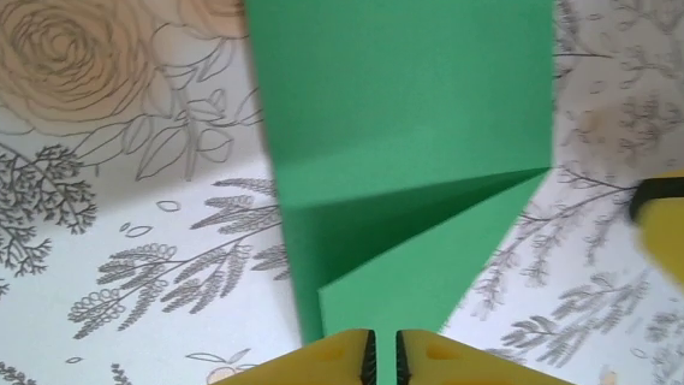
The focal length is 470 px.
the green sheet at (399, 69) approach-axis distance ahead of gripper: 7.7 cm
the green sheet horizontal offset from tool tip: 0.5 cm right
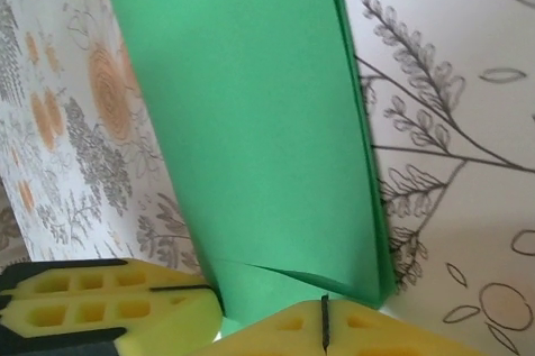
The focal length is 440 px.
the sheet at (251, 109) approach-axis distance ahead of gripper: 3.4 cm
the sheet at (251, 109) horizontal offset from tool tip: 1.8 cm left
